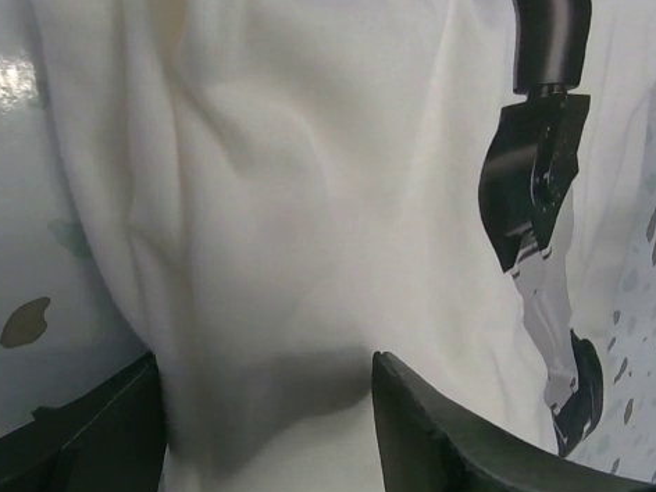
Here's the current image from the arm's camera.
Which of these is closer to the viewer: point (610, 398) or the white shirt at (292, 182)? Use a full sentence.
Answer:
Point (610, 398) and the white shirt at (292, 182) differ in depth, and the closer of them is the white shirt at (292, 182).
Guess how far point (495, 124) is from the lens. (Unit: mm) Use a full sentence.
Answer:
In this image, the depth of point (495, 124) is roughly 161 mm.
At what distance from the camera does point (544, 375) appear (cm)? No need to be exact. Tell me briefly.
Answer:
Point (544, 375) appears at a camera distance of 22 cm.
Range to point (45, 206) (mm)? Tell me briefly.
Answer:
Point (45, 206) lies at roughly 121 mm from the camera.
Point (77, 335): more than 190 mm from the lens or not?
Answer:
no
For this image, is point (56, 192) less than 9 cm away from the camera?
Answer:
no
